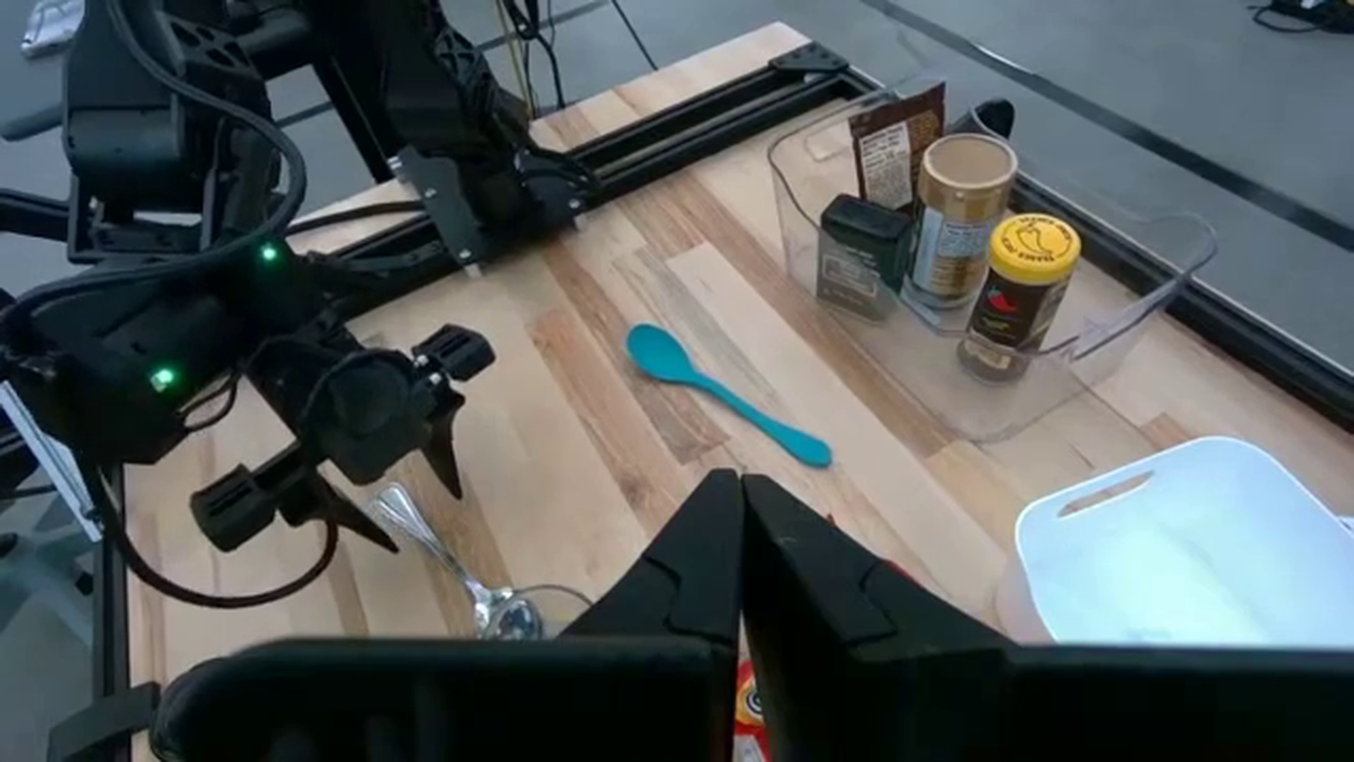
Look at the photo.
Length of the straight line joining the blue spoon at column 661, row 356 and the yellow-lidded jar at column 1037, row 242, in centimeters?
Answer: 26.0 cm.
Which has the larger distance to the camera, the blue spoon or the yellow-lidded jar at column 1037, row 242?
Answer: The blue spoon.
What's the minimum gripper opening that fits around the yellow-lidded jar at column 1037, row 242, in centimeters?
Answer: 4.7 cm.
